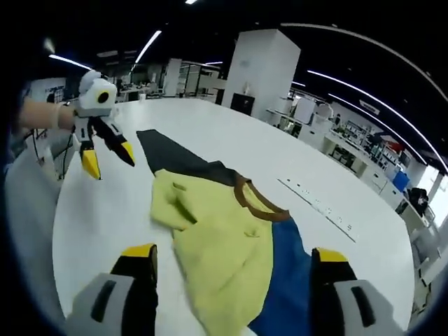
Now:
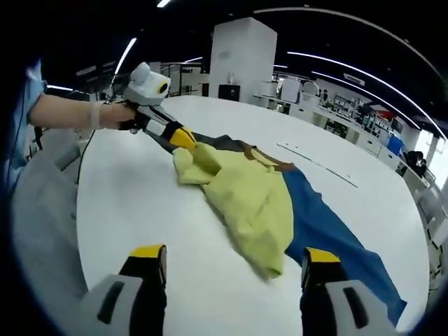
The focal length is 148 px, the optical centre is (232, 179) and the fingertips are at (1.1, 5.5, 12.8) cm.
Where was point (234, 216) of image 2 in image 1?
[196, 285]
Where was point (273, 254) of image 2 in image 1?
[229, 331]
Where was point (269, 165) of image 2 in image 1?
[259, 212]
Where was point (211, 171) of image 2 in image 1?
[188, 218]
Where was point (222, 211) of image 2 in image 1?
[187, 273]
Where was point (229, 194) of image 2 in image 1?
[197, 258]
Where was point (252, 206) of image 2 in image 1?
[220, 277]
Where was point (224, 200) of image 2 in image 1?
[190, 262]
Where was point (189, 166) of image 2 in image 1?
[166, 202]
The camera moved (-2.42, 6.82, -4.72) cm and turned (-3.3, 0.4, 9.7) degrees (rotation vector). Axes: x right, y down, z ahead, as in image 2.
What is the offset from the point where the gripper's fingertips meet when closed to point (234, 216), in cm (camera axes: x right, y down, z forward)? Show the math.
Match in image 1: (196, 285)
Lens distortion: too large to triangulate
Depth ≈ 18.7 cm
Right of the camera = (x − centre x) × depth / focal length = (234 − 232) × 18.7 / 148 = 0.3 cm
Down from the camera = (y − centre y) × depth / focal length = (216 − 179) × 18.7 / 148 = 4.7 cm
From the fingertips = (right, down, depth) − fingertips = (0.3, 4.7, 18.7) − (1.1, 5.5, 12.8) = (-0.8, -0.8, 5.9) cm
If I closed now, would that point be between the fingertips? no
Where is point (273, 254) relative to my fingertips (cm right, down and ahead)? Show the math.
Match in image 1: (229, 331)
Lens distortion: too large to triangulate
Depth ≈ 14.7 cm
Right of the camera ≈ 4.6 cm
Down from the camera ≈ 8.4 cm
From the fingertips = (right, down, depth) − fingertips = (4.6, 8.4, 14.7) − (1.1, 5.5, 12.8) = (3.5, 2.9, 1.9) cm
If I closed now, would that point be between the fingertips? no
